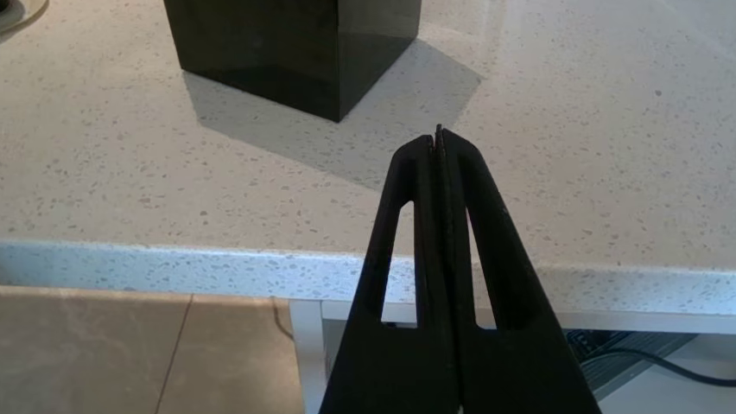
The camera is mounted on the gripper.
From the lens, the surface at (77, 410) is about 43.3 inches away.
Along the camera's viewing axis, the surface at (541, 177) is 12.8 inches out.
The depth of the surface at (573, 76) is 15.7 inches.
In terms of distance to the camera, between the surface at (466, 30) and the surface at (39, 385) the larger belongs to the surface at (39, 385).
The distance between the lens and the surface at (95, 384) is 44.5 inches.
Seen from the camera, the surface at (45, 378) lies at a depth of 44.8 inches.
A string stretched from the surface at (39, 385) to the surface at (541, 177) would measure 45.5 inches.
